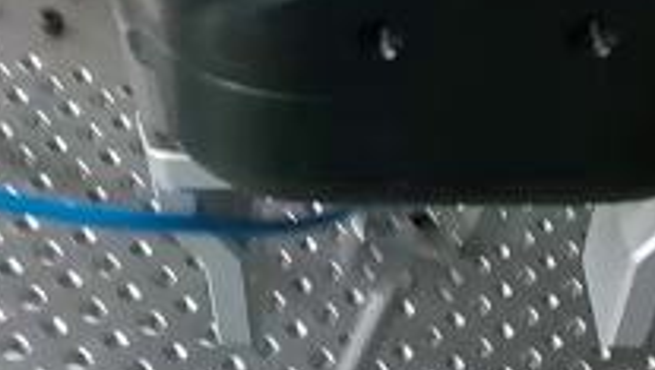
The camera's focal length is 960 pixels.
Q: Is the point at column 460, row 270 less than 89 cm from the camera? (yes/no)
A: Yes
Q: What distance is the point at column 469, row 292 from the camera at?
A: Around 37.0 cm
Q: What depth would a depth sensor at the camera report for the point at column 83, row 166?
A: Around 36.8 cm
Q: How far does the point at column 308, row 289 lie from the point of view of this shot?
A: Around 35.5 cm
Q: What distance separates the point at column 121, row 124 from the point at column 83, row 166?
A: Around 2.9 cm
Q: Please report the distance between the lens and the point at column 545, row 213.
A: Around 40.9 cm
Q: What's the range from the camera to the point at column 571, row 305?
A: Around 37.9 cm
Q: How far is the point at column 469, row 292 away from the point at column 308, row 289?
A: Around 6.4 cm
